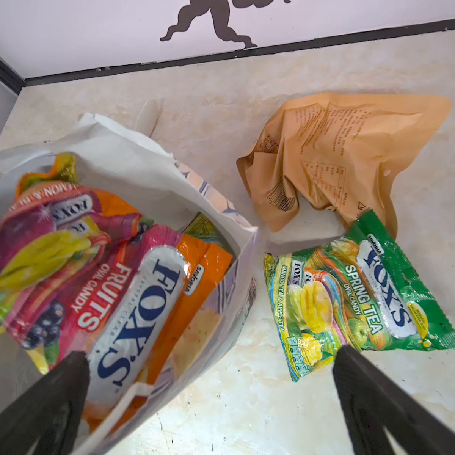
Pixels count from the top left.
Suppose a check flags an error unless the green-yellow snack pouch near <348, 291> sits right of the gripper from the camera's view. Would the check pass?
yes
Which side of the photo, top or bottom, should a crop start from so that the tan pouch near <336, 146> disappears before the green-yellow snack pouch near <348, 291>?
top
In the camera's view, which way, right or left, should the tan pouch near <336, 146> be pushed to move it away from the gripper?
right
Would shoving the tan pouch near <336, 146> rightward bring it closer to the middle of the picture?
no
